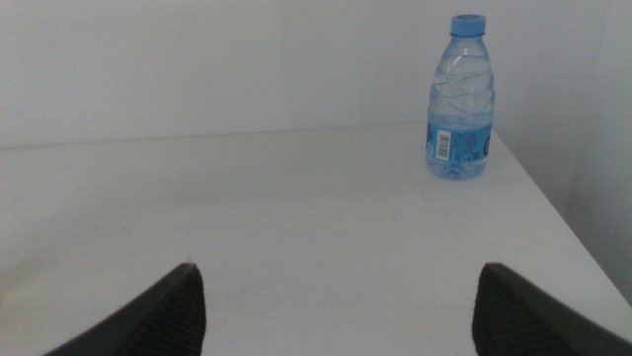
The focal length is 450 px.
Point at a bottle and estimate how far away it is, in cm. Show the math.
Position in the image: (461, 92)
Opposite edges: (431, 92), (494, 100)
Span in the image = sqrt((494 - 431)^2 + (100 - 92)^2) = 64 px
Actual span ≈ 6.1 cm
Depth = focal length * actual span / span in the image = 450 * 6.1 / 64 = 42.9 cm
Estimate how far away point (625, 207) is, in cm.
53.4
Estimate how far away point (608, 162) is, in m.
0.567
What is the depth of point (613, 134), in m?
0.552
